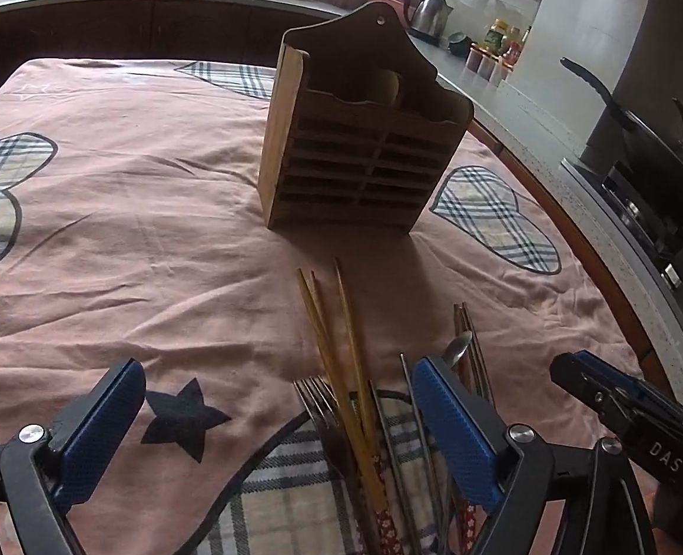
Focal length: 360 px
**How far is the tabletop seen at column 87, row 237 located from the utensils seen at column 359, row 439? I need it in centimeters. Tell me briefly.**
My estimate is 22.4 centimetres.

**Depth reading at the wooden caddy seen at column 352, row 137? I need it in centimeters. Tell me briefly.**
Looks like 24.6 centimetres.

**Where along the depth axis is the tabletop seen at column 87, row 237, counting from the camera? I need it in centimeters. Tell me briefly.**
20.9 centimetres from the camera.

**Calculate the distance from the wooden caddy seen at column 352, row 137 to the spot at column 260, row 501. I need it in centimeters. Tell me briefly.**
Somewhere around 23.5 centimetres.

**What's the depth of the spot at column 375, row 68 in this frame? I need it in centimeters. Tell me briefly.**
Around 25.3 centimetres.

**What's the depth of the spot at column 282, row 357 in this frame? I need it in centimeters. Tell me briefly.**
21.2 centimetres, roughly.

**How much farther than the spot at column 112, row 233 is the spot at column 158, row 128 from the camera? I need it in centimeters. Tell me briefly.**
The spot at column 158, row 128 sits 10.6 centimetres further back.

